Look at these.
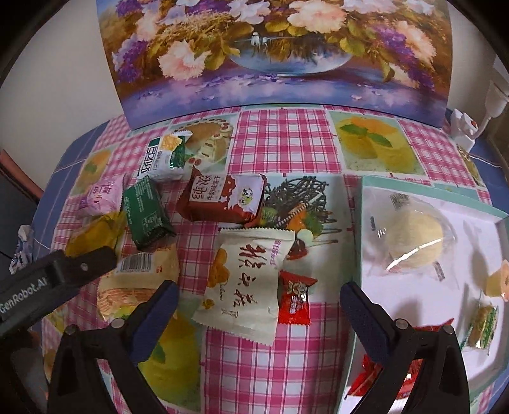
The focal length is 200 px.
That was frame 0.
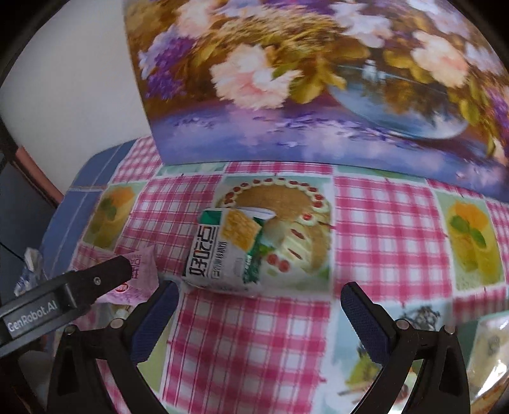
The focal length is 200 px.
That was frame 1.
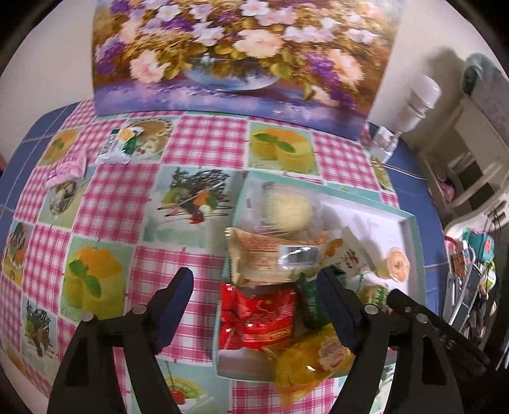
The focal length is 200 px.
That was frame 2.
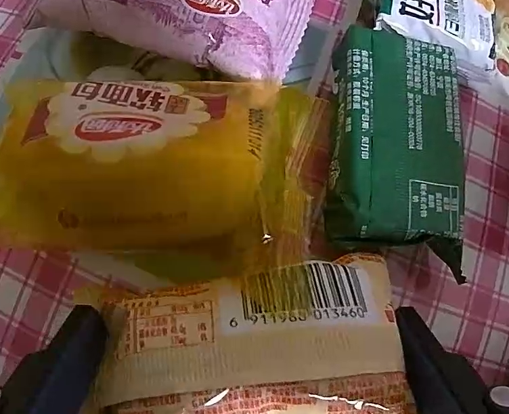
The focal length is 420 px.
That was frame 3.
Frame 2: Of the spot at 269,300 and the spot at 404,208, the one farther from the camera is the spot at 404,208.
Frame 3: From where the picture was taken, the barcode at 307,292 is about 101 millimeters away.
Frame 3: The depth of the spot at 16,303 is 126 millimeters.
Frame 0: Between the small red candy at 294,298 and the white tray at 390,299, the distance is 87 millimeters.
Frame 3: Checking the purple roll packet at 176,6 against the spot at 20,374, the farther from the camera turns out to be the purple roll packet at 176,6.
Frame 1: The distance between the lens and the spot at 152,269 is 152 millimeters.
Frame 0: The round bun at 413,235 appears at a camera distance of 112 millimeters.
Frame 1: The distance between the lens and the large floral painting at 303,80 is 144 millimeters.
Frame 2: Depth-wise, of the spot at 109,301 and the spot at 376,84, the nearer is the spot at 109,301.
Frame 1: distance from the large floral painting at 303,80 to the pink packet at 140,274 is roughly 229 millimeters
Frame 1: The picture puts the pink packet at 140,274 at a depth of 144 millimeters.
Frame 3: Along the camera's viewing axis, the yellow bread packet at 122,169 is 92 millimeters out.
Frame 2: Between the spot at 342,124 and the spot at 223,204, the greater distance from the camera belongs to the spot at 342,124.
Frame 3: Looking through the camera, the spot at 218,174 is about 101 millimeters away.
